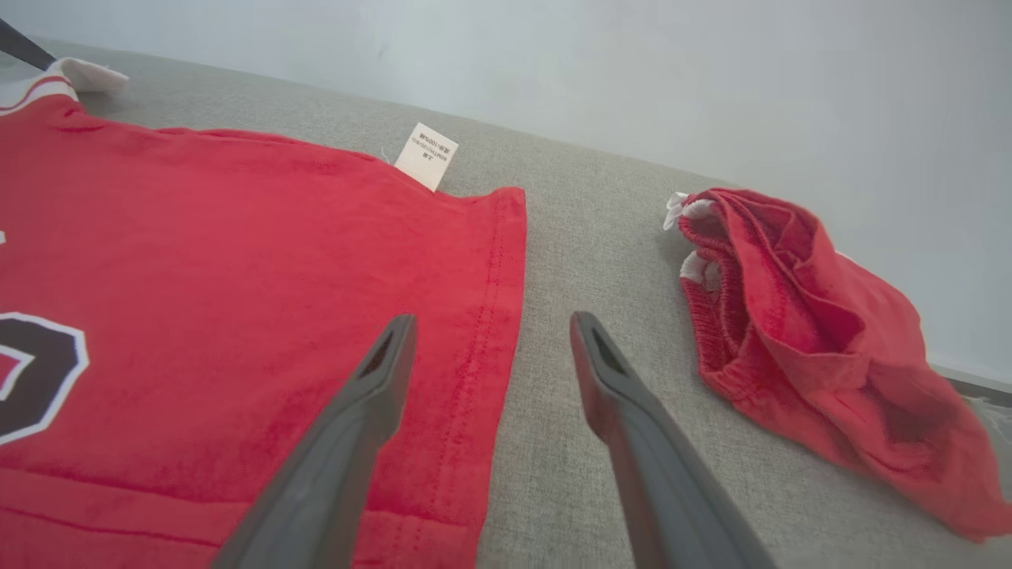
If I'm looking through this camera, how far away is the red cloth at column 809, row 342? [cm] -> 13.7 cm
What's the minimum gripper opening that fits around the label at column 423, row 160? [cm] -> 2.6 cm
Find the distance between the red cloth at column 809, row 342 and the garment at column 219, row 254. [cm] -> 23.5 cm
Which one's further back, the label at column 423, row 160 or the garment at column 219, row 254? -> the label
